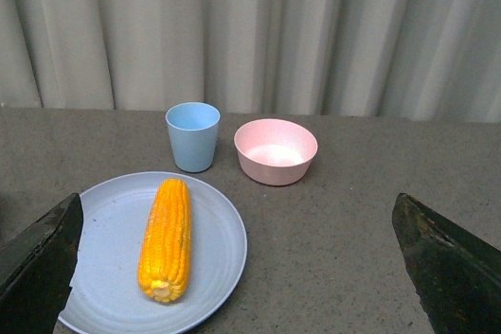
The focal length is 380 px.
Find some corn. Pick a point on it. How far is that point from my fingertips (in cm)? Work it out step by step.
Where the fingertips would meet: pixel (228, 202), depth: about 10.0 cm
Corn: pixel (164, 265), depth: about 35.8 cm
Ahead = object depth - fingertip depth = 35.8 - 10.0 = 25.8 cm
Right of the fingertips: about -4.1 cm
Down from the fingertips: about 11.8 cm
Distance = sqrt(ahead^2 + right^2 + down^2) = sqrt(25.8^2 + (-4.1)^2 + 11.8^2) = 28.7 cm
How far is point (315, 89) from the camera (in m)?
0.689
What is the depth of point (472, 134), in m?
0.644
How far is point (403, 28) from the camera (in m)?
0.654
